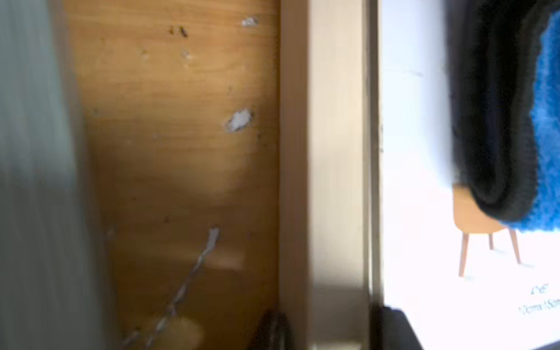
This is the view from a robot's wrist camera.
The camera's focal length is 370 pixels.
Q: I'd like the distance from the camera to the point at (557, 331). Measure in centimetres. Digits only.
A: 12.9
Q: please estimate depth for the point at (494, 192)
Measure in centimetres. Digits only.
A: 9.8
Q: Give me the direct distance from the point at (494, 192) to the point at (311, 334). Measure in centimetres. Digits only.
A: 6.0
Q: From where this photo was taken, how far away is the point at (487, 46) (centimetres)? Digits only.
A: 9.5
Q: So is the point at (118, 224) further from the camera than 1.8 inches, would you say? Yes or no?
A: yes
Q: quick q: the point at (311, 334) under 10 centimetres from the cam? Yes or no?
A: yes
